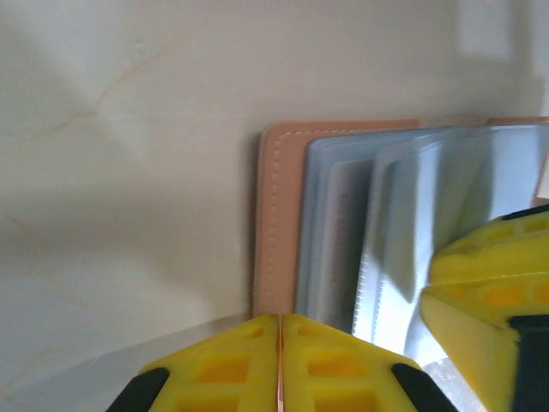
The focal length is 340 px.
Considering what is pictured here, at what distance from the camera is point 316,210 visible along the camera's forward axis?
0.301 ft

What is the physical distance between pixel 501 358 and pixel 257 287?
0.069 metres

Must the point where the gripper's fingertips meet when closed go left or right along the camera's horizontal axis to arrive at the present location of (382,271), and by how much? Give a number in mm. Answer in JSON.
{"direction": "right", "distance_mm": 35}

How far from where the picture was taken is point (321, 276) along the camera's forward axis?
10.0 centimetres

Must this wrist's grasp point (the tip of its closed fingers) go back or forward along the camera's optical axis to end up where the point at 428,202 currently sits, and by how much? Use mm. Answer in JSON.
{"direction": "forward", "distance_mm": 28}

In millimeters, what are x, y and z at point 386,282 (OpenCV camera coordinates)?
(39, 27, 119)

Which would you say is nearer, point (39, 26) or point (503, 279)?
point (39, 26)

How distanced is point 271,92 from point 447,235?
9.8 cm

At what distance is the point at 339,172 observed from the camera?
0.303 ft

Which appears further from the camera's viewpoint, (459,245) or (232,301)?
(459,245)

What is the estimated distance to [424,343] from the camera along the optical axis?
0.151 m

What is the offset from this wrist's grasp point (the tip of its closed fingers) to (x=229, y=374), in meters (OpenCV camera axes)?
(-0.011, 0.001, -0.023)

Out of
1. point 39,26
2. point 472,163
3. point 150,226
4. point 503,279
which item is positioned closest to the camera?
point 39,26

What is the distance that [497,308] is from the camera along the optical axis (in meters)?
0.096

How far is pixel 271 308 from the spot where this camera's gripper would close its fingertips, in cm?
0.7

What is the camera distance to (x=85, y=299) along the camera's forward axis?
7.5 cm

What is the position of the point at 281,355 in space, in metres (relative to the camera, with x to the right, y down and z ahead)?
(0.001, 0.031, 0.070)

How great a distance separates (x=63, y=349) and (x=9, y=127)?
5.0 centimetres

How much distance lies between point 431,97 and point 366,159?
1.56 inches

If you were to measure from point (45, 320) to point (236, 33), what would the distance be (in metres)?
0.076

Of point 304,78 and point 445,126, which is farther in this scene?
point 445,126

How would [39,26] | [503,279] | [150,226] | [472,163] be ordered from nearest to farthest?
[39,26], [150,226], [503,279], [472,163]

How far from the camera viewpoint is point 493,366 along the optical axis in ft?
0.308

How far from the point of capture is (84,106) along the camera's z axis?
0.065m

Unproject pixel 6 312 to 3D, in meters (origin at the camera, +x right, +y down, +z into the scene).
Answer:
(-0.055, 0.022, 0.068)

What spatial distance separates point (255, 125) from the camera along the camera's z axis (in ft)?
0.277

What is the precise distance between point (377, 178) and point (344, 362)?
5.4 cm
